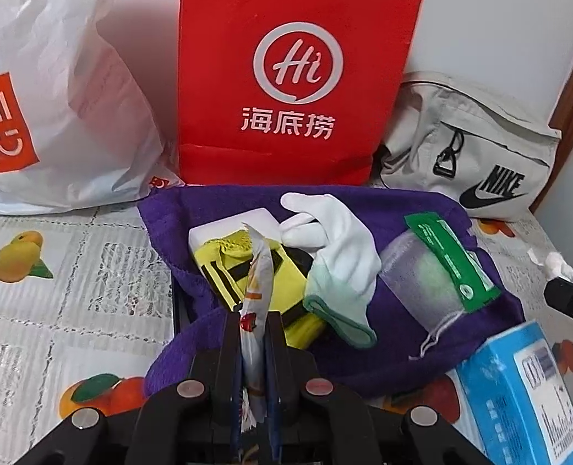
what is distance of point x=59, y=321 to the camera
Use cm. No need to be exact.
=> Roughly 22 cm.
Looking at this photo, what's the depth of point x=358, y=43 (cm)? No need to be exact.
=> Roughly 28 cm.
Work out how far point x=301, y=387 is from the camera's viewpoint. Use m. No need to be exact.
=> Roughly 0.08 m.
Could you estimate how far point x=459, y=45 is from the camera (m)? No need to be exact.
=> Roughly 0.42 m.
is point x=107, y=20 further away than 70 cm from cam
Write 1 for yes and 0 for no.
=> 0
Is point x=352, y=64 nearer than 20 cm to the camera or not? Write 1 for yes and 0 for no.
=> 0
